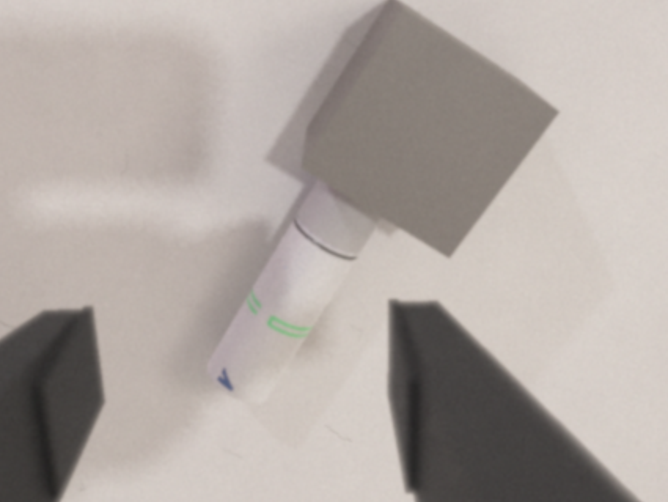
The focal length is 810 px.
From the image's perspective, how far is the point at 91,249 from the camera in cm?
21.3

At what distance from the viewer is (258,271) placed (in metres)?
0.216

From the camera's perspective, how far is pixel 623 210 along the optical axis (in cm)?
20.9

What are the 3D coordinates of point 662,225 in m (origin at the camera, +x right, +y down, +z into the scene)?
(0.083, -0.006, 0.211)

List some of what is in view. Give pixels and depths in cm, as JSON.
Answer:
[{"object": "cube", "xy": [423, 128], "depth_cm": 16.4}, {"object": "battery", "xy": [291, 293], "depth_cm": 19.8}]

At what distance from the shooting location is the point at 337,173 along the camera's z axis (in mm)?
167

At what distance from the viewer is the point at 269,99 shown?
19.9cm

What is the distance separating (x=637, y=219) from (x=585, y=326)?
0.032m

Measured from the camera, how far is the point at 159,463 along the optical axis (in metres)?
0.238

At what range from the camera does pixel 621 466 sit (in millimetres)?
237

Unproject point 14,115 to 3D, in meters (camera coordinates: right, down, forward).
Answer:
(-0.080, -0.034, 0.200)

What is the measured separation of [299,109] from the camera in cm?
20.0
